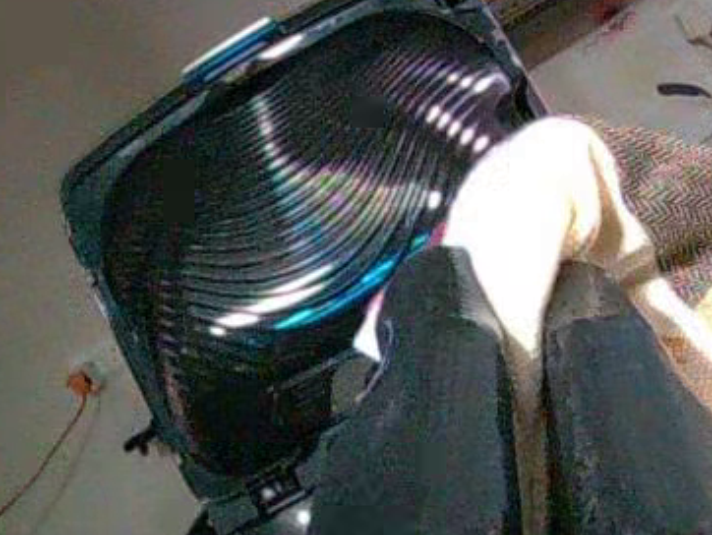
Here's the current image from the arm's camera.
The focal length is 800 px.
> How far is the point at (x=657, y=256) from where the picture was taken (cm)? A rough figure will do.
10 cm
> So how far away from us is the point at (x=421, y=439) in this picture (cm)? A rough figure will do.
6 cm
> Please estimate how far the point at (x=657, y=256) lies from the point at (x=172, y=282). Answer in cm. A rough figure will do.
84 cm
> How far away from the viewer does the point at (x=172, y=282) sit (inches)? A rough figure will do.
36 in
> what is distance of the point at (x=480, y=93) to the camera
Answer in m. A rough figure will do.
0.81 m
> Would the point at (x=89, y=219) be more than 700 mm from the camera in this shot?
Yes
